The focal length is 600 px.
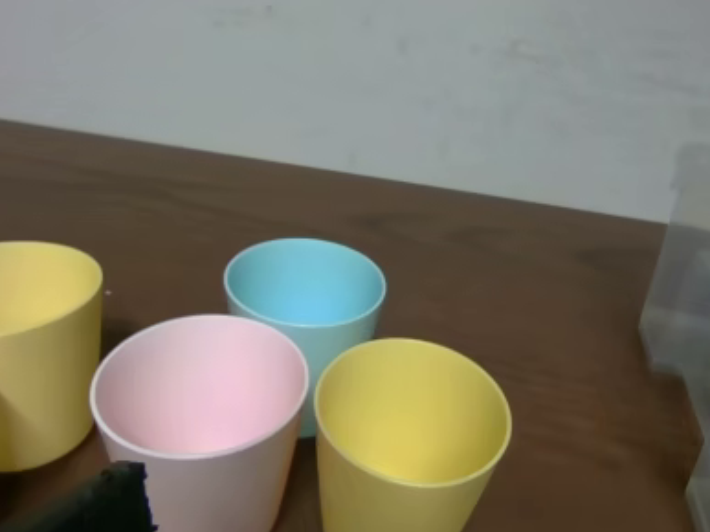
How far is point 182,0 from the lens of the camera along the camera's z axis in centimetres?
55.6

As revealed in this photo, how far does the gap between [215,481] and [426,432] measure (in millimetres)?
104

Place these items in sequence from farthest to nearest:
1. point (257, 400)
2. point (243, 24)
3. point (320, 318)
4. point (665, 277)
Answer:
point (243, 24)
point (665, 277)
point (320, 318)
point (257, 400)

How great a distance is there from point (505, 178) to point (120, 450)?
484 mm

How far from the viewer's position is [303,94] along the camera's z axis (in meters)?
0.583

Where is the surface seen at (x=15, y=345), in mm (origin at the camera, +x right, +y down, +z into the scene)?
(-130, 31, 244)

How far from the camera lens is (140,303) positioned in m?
0.407

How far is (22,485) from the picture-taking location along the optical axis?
28.1 centimetres

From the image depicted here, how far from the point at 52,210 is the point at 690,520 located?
1.621 ft

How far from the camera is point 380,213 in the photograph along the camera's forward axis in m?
0.551

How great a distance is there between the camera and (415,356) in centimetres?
25.8

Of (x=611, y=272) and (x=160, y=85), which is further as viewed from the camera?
(x=160, y=85)

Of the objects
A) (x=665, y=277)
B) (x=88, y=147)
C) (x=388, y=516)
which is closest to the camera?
(x=388, y=516)

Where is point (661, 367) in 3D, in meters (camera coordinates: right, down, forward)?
(0.211, 0.070, 0.387)

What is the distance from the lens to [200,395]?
0.895 ft

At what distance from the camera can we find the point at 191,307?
0.408 metres

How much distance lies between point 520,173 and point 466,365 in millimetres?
391

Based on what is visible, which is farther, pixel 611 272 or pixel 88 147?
pixel 88 147

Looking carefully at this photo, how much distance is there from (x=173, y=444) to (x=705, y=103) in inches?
21.23

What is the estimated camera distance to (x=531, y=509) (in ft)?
0.938

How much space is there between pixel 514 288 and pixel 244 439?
26.4 centimetres

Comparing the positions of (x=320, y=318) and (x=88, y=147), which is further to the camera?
(x=88, y=147)

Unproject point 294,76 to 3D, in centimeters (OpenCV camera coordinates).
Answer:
(-5.5, -17.9, 57.5)
